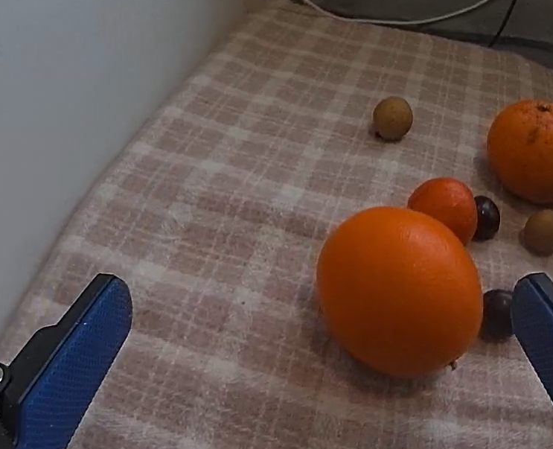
Can you tell how far the surface at [249, 376] is from the camera in centimeters? Digits only.
Answer: 19.0
Can you tell how far the surface at [114, 190] is from the camera in centimeters? Digits only.
Answer: 25.7
Can you tell how far the surface at [0, 353] is from the camera in centimeters? Digits only.
Answer: 19.3
Can you tell how far the surface at [257, 374] is from the camera in centimeters? Digits only.
Answer: 19.1
